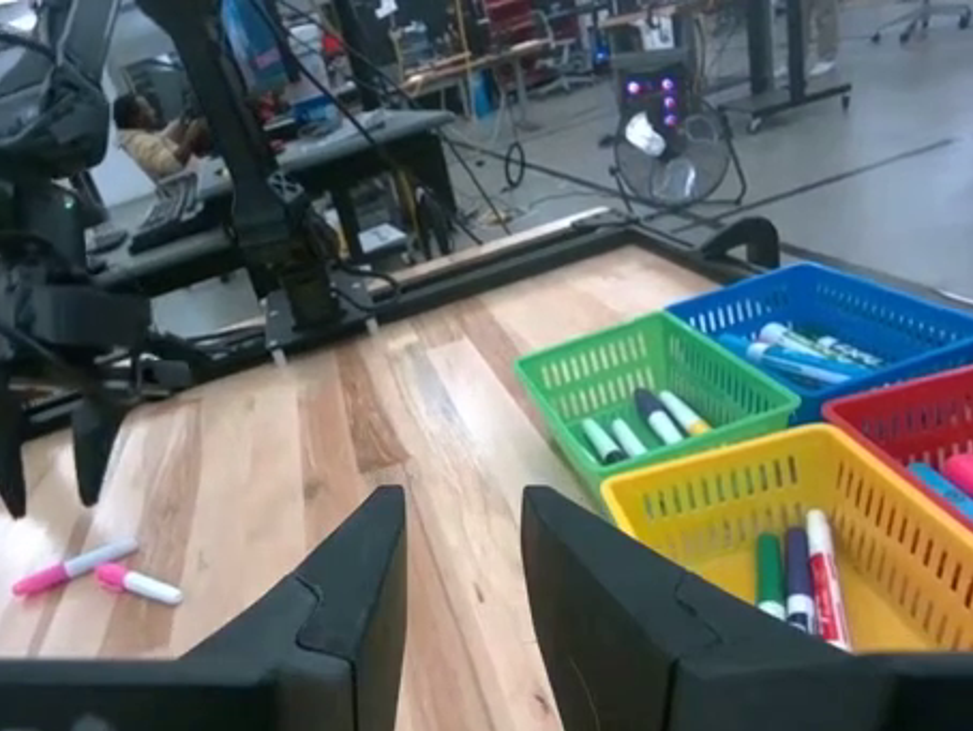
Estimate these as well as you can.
For the gripper to line up with the yellow tray at (939, 597), what vertical move in the tool frame is needed? No need to be exact.
=> Target offset 11 centimeters down.
Need depth of the green tray at (581, 376) from the camera. No need to be exact.
=> I'd estimate 48 centimeters.
The green tray at (581, 376), left of the hand or right of it?
=> Should be right.
Sideways distance, fingertips to the yellow tray at (939, 597)? No need to be exact.
=> It comes to 20 centimeters to the right.
